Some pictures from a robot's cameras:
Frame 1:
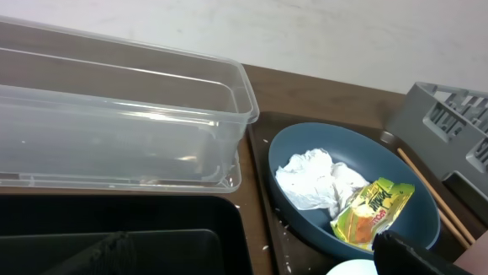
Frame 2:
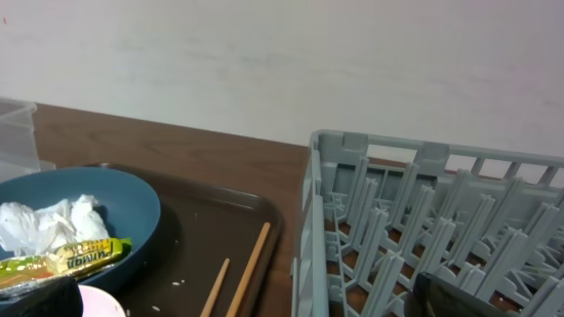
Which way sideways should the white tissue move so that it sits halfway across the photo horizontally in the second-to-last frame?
Left.
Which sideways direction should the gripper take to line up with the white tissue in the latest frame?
Left.
